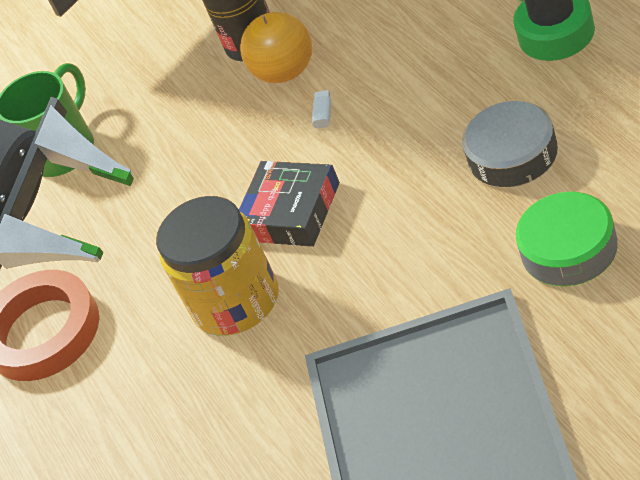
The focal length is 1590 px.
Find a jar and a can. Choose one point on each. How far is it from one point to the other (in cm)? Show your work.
Jar: pixel (217, 265), depth ≈ 137.4 cm
Can: pixel (566, 238), depth ≈ 136.0 cm
Gap across the image ≈ 30.1 cm
Depth gap = 137.4 − 136.0 = 1.4 cm
Total distance = √(gap across the image² + depth gap²) = √(30.1² + 1.4²) = 30.1 cm
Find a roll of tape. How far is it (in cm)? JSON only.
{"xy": [63, 341], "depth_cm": 146.5}
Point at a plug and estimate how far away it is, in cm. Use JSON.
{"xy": [321, 109], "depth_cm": 158.7}
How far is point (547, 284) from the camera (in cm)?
137.8
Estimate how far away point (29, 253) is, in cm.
106.4
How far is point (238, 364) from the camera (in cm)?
141.9
